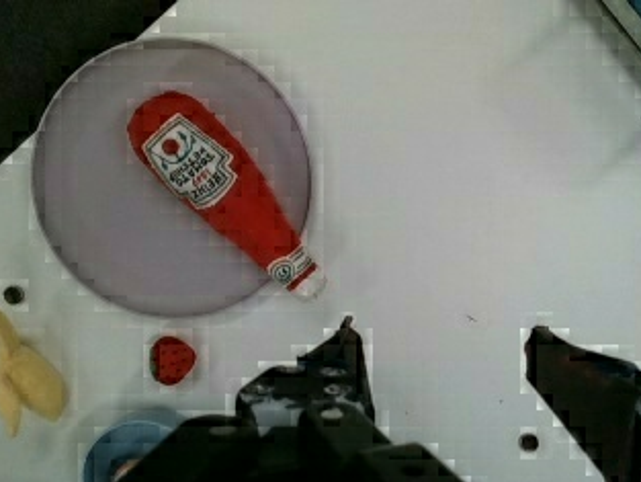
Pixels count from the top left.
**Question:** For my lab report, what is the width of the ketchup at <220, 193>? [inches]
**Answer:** 2.4 inches

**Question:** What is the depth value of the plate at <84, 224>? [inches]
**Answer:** 22.1 inches

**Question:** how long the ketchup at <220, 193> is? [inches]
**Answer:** 8.6 inches

